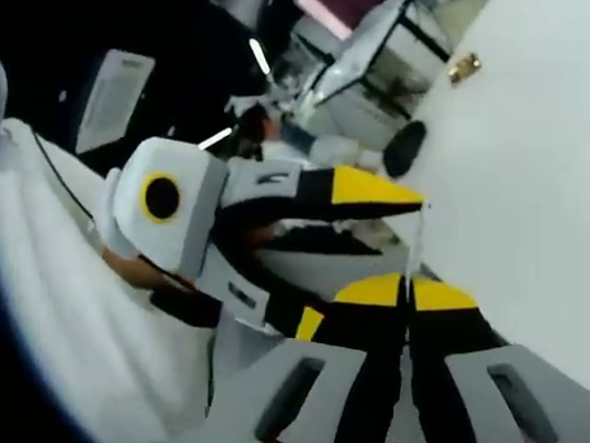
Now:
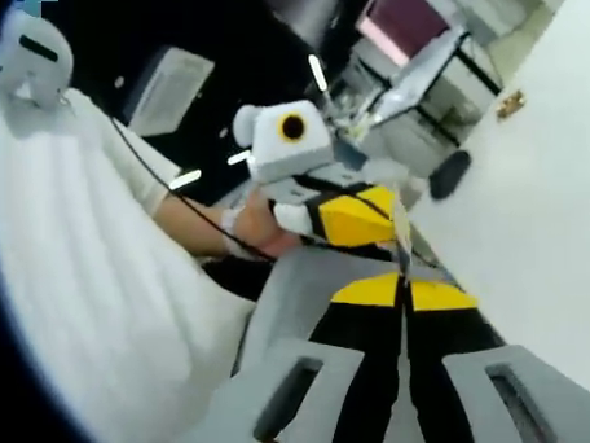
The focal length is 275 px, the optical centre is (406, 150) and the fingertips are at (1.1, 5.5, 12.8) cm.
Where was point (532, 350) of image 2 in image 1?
[532, 349]
